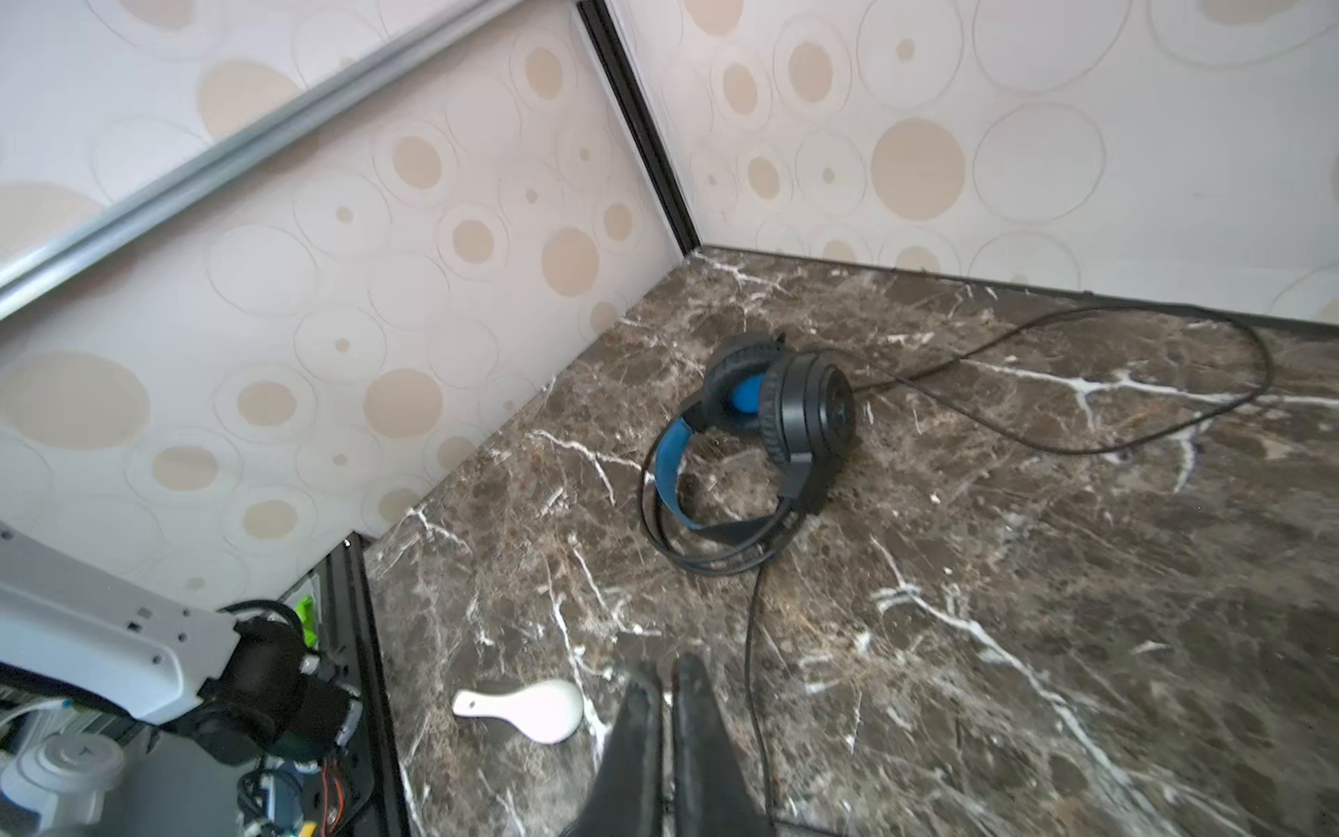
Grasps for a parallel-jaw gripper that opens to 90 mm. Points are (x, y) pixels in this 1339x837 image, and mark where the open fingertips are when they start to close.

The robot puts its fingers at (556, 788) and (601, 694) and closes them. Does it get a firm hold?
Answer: No

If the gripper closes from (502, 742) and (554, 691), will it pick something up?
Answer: No

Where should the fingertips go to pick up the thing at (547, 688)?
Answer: [[527, 762], [538, 677]]

